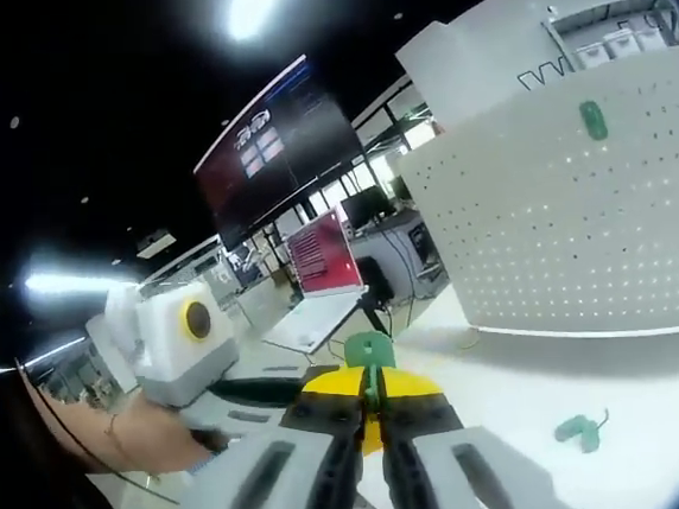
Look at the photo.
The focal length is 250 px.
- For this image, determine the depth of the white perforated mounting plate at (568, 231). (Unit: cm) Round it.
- 22 centimeters
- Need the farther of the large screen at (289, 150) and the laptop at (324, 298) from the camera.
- the laptop
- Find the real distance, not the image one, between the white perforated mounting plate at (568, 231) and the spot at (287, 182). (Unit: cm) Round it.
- 64 centimeters
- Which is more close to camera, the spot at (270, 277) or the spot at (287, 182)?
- the spot at (287, 182)
